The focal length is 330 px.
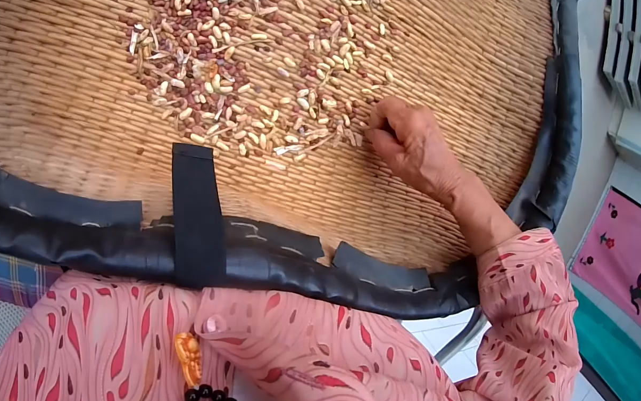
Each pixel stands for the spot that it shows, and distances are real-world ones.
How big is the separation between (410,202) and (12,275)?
0.625 metres

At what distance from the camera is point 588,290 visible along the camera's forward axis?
175.4 cm

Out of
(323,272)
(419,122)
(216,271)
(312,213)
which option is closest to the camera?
(216,271)

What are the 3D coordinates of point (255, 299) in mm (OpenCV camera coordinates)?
(-38, 59, 186)

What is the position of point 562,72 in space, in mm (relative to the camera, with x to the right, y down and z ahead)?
(326, -165, 320)

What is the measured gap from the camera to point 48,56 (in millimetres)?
183

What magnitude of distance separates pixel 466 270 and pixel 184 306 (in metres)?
0.296

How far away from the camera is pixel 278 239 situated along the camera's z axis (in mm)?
244

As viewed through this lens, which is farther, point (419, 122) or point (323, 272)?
point (419, 122)

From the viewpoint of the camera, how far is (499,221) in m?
0.277

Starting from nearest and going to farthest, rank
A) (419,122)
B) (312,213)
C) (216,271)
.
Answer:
(216,271), (419,122), (312,213)

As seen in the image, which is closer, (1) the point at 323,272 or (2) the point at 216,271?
(2) the point at 216,271

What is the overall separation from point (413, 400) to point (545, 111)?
0.382 m

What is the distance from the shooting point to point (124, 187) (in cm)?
23.5

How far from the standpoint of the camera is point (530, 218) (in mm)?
327

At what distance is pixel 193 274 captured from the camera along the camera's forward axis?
0.184 m

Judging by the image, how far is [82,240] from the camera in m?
0.150

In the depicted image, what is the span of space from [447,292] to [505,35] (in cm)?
34.1

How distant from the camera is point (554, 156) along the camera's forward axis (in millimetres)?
328

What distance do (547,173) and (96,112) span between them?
0.490 meters

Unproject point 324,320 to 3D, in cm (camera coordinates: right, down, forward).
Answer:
(0.4, 7.3, 19.3)

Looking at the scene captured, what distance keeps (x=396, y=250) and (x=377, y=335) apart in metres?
0.183
